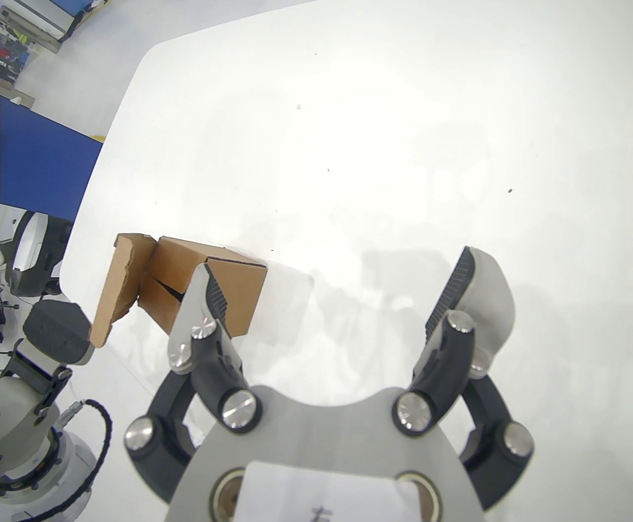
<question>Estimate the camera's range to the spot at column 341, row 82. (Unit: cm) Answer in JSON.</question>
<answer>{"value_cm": 28.0}</answer>
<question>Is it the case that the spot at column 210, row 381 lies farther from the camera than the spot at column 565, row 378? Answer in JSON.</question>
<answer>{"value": false}</answer>
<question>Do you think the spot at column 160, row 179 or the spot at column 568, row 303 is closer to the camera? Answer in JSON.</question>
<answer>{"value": "spot at column 568, row 303"}</answer>
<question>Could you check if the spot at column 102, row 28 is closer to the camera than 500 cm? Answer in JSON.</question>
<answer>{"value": true}</answer>
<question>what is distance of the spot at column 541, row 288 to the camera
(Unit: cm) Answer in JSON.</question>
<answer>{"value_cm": 17.8}</answer>
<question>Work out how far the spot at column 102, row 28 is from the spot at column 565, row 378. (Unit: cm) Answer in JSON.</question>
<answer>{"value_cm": 504.9}</answer>
